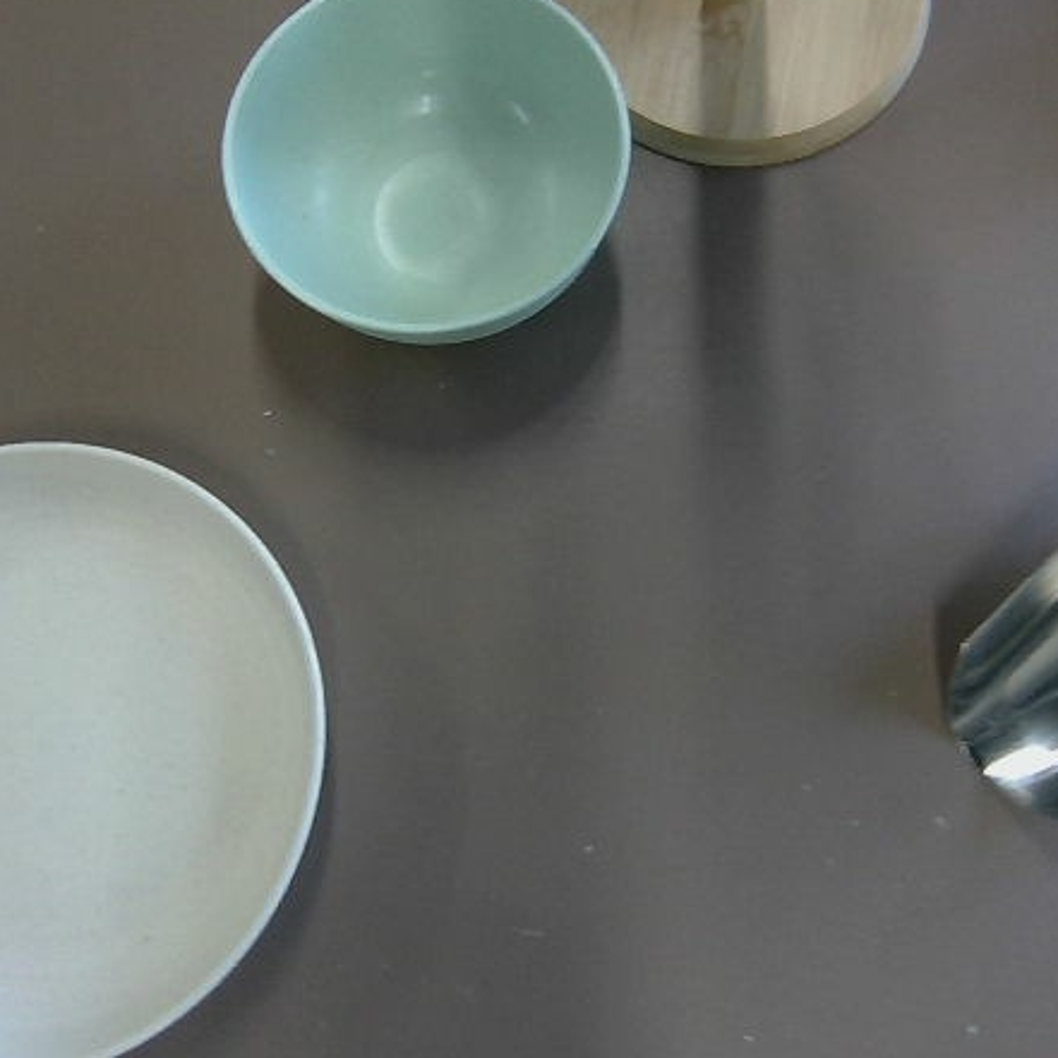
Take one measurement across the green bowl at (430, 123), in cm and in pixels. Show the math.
Actual span: about 13.3 cm
Opposite edges: (251, 62), (601, 237)
Span in pixels = sqrt((601 - 251)^2 + (237 - 62)^2) = 391 px
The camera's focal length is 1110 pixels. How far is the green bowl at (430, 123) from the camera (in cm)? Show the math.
Depth = focal length * actual span / span in pixels = 1110 * 13.3 / 391 = 37.8 cm
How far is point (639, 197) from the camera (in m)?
0.417
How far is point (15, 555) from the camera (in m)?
0.387
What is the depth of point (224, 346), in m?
0.409
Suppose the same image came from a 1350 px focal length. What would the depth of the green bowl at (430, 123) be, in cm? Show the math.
Depth = focal length * actual span / span in pixels = 1350 * 13.3 / 391 = 45.9 cm
